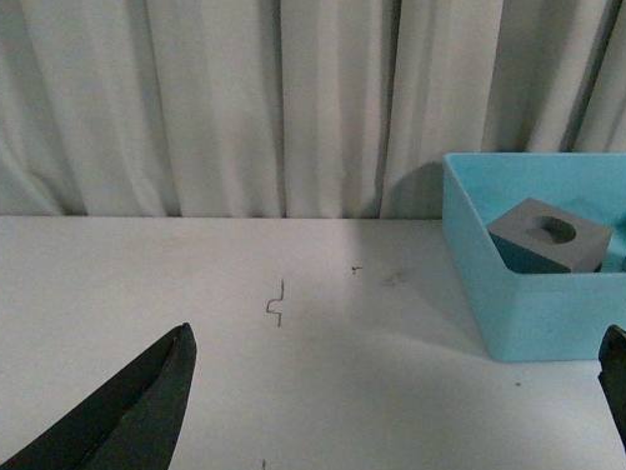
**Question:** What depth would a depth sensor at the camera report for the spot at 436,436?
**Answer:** 0.375 m.

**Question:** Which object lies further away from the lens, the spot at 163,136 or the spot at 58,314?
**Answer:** The spot at 163,136.

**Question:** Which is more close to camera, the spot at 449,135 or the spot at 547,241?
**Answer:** The spot at 547,241.

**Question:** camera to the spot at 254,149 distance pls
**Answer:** 0.584 m.

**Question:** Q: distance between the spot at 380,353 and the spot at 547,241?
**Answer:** 0.187 m.

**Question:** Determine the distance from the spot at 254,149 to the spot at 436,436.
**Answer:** 0.365 m.

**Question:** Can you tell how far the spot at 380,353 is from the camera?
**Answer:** 0.450 m.

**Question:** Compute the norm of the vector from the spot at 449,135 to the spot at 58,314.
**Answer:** 0.455 m.

